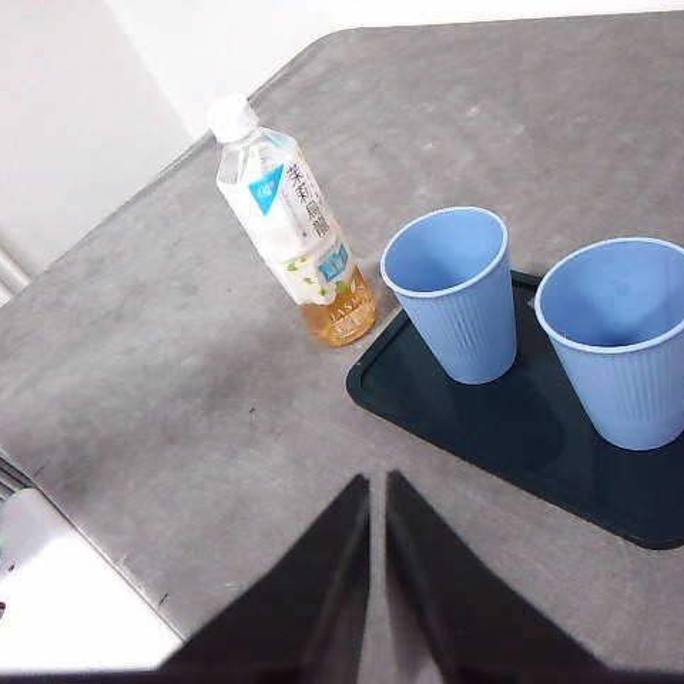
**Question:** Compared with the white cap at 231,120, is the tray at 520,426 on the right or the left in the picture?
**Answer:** right

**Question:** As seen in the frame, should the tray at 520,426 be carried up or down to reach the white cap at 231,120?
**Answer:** up

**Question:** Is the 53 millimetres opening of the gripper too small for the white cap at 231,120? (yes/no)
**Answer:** no

